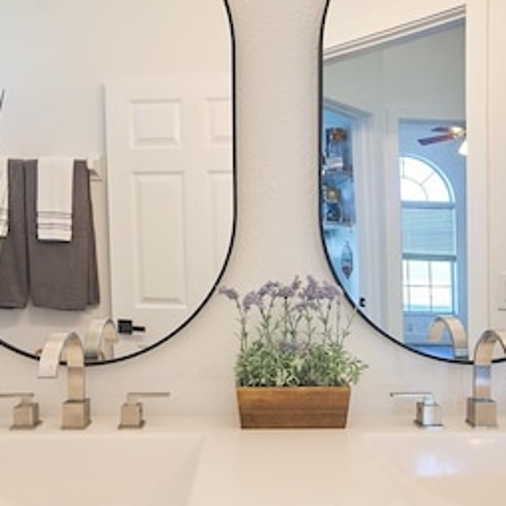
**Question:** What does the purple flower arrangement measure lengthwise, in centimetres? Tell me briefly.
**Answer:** End to end, the purple flower arrangement spans about 25.1 cm.

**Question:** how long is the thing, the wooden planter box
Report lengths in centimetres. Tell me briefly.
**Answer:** The true length of the wooden planter box, not its pixel size, is 16.5 cm.

